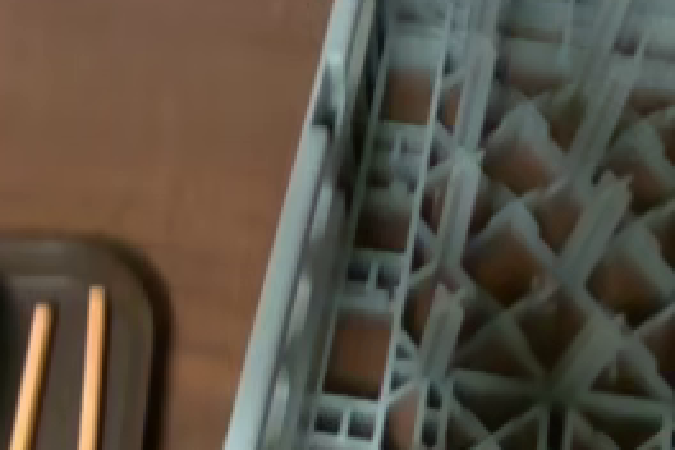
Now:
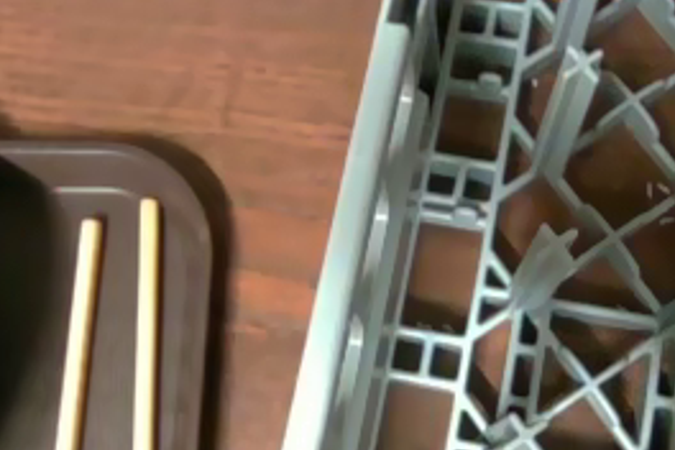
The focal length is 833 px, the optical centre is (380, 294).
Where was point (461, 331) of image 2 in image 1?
[375, 397]
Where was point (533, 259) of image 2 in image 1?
[433, 321]
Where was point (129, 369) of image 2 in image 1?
[72, 440]
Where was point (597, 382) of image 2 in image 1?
[494, 437]
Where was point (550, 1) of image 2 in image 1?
[447, 124]
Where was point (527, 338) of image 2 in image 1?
[433, 403]
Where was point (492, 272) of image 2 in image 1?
[401, 347]
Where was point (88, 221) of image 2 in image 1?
[41, 305]
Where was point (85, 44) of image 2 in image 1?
[43, 157]
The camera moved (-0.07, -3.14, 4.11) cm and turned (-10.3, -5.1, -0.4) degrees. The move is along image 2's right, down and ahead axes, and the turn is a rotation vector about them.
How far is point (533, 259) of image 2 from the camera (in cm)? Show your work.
Match in image 1: (433, 321)
Lens distortion: small
With the camera's turn undone = (433, 321) rotated by (10.3, 5.1, 0.4) degrees = (510, 170)
Shift in y = 170 - 259 = -89 px
Pixels from centre = 170 - 294 = -124 px
Depth = (focal length · move down - pixels from centre · move ahead) / shift = (833 · (-3.14) - (-124) · 4.11) / (-89) = (-2615.62 - (-509.64)) / (-89) = -2105.98 / (-89) = 23.7 cm
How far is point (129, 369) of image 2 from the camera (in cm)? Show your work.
Match in image 1: (72, 440)
Lens distortion: small
With the camera's turn undone = (72, 440) rotated by (10.3, 5.1, 0.4) degrees = (157, 285)
Shift in y = 285 - 369 = -84 px
Pixels from centre = 285 - 294 = -9 px
Depth = (focal length · move down - pixels from centre · move ahead) / shift = (833 · (-3.14) - (-9) · 4.11) / (-84) = (-2615.62 - (-36.99)) / (-84) = -2578.63 / (-84) = 30.7 cm
